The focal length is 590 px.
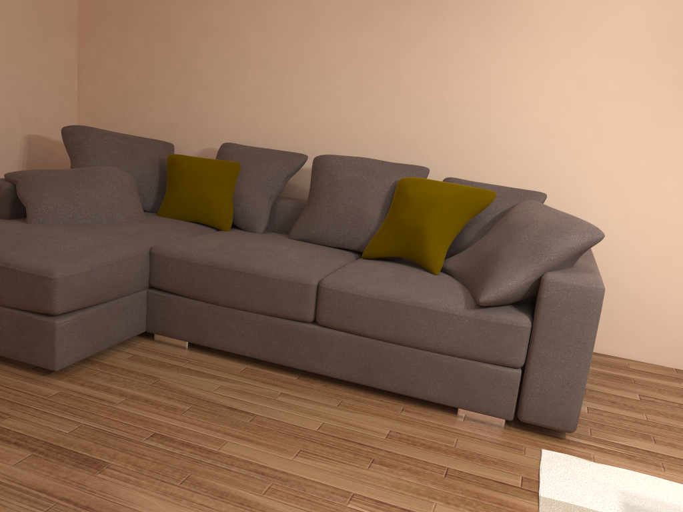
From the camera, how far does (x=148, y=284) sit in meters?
3.28

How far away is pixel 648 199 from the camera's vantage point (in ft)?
12.0

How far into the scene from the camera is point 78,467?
2136 millimetres

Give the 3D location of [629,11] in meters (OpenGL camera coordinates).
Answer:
(1.72, 1.46, -3.54)

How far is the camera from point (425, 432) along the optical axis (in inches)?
104

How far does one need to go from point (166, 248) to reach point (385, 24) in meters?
2.14

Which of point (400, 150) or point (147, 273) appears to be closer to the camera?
point (147, 273)

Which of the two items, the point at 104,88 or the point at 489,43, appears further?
the point at 104,88

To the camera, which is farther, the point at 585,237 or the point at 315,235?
the point at 315,235

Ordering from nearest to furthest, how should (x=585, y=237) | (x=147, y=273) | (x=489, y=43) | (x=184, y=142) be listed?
(x=585, y=237), (x=147, y=273), (x=489, y=43), (x=184, y=142)

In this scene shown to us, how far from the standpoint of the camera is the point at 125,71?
4778 millimetres

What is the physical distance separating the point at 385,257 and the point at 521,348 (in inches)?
39.1

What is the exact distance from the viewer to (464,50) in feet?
12.7

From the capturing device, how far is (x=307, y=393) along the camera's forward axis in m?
2.90

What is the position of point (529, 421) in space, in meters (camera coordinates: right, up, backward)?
(0.86, -0.76, -2.69)

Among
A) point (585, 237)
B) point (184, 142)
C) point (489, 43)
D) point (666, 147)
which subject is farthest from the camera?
point (184, 142)

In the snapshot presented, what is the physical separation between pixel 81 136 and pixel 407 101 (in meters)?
2.23

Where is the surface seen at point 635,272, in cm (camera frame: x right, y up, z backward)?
(187, -10, -377)

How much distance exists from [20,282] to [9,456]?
34.0 inches

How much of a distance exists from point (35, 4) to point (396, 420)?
4062mm

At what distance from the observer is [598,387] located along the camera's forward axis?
336 centimetres

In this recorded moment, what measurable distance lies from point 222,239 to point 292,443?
4.79 feet

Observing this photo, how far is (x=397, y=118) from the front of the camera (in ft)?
13.5
